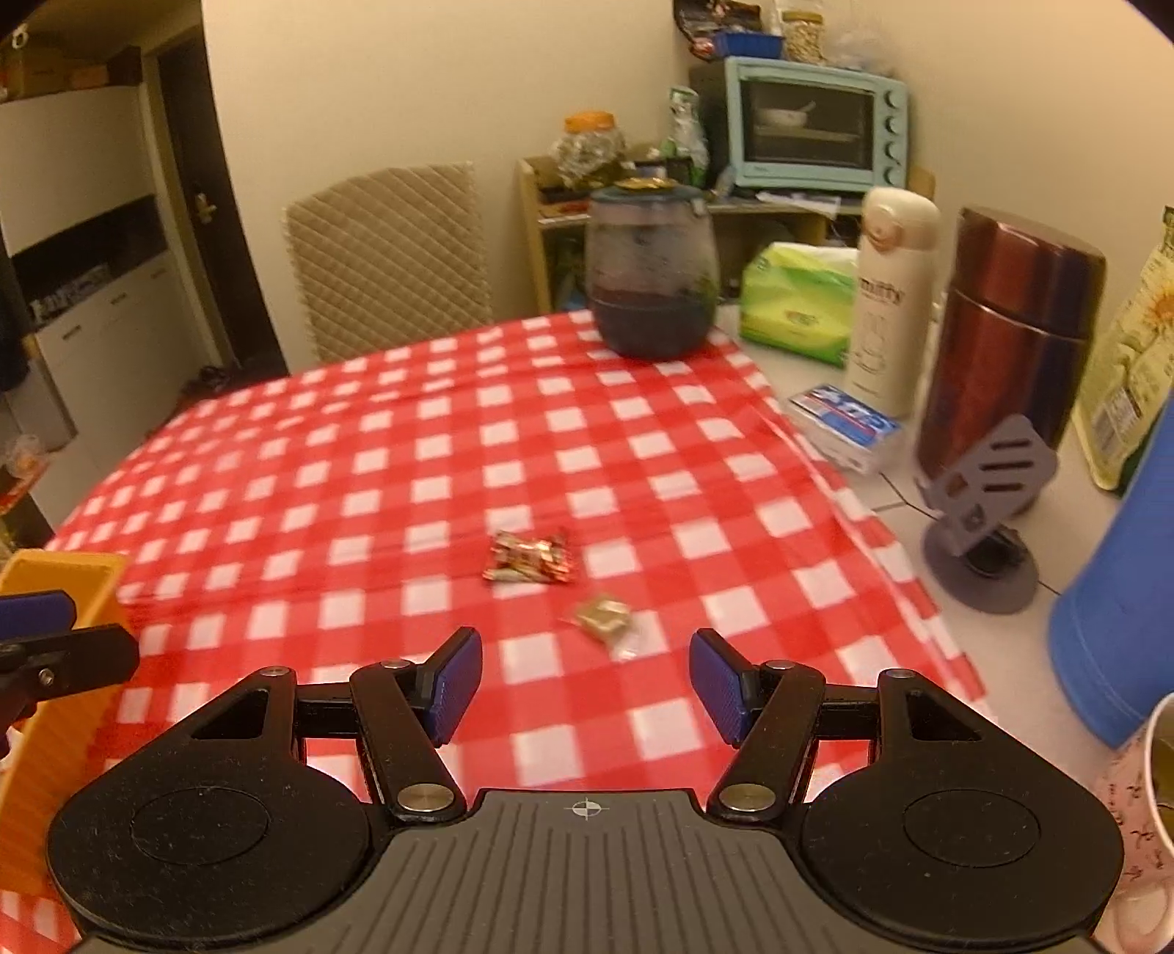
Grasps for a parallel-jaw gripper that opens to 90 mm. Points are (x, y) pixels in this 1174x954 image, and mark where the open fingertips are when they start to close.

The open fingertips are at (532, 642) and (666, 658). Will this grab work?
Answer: No

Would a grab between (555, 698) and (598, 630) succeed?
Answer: No

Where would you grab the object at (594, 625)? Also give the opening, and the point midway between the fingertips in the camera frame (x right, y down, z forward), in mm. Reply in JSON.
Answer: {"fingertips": [[573, 602], [638, 644]], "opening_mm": 46, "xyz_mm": [10, 61, 284]}

